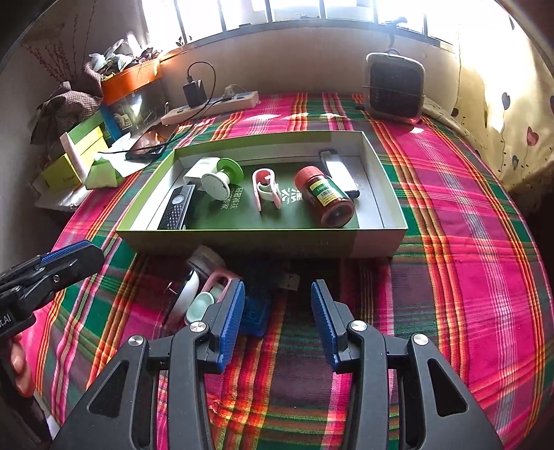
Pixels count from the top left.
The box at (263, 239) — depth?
about 14.3 centimetres
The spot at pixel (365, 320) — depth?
about 12.5 centimetres
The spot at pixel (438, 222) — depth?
about 16.5 centimetres
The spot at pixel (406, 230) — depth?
about 12.4 centimetres
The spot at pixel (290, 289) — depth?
about 14.8 centimetres
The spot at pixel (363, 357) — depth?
about 6.0 centimetres
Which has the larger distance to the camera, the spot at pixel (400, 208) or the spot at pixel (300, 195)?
the spot at pixel (300, 195)
